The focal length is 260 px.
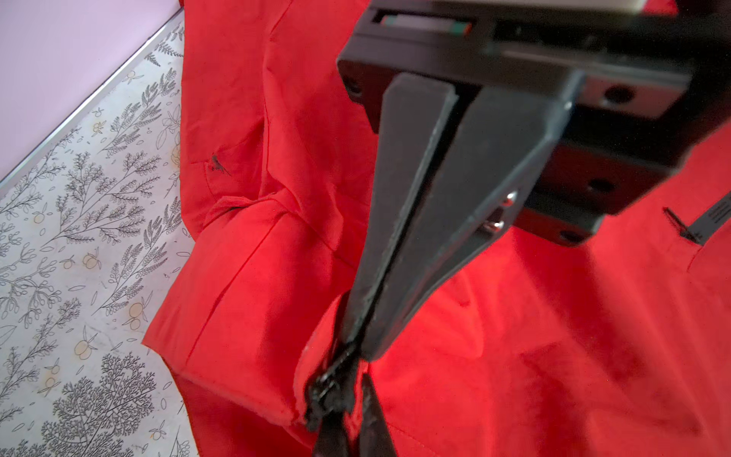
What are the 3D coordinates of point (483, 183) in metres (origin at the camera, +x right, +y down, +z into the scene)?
(0.032, -0.012, 0.066)

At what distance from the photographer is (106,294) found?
0.713 ft

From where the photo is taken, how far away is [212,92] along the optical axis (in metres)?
0.22

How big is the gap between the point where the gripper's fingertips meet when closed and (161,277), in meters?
0.21

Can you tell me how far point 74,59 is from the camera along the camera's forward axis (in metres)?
0.25

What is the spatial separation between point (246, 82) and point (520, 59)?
22.1 cm

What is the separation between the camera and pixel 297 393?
0.08 metres

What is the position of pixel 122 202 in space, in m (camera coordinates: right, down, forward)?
(-0.219, -0.028, 0.237)

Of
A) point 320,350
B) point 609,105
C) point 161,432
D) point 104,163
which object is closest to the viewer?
point 609,105

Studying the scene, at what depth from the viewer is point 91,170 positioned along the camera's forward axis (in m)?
0.24

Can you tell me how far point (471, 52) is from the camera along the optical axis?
7.0cm

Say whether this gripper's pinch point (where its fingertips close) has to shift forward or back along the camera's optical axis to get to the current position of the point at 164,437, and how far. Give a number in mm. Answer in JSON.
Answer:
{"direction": "forward", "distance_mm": 97}

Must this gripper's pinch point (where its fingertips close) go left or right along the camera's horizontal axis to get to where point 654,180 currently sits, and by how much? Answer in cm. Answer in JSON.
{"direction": "right", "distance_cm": 7.2}

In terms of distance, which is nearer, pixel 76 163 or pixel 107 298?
pixel 107 298

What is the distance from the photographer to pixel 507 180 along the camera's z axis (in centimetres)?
6.4

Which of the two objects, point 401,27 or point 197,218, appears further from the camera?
point 197,218

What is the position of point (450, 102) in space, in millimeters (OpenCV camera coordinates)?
(26, -35, 72)

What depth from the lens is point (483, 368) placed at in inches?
6.37

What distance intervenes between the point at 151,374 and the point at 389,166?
0.807ft

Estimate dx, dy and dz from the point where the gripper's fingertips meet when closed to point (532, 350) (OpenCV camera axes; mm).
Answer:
(110, 19, 67)

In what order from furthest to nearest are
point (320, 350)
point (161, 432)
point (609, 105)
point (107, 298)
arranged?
1. point (107, 298)
2. point (161, 432)
3. point (320, 350)
4. point (609, 105)

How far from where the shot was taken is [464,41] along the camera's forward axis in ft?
0.23

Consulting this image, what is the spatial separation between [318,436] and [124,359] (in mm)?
232

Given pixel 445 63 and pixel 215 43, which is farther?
pixel 215 43

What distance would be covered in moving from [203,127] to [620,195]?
0.26 meters

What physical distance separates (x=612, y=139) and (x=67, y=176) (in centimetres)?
38.9

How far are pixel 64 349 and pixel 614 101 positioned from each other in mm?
356
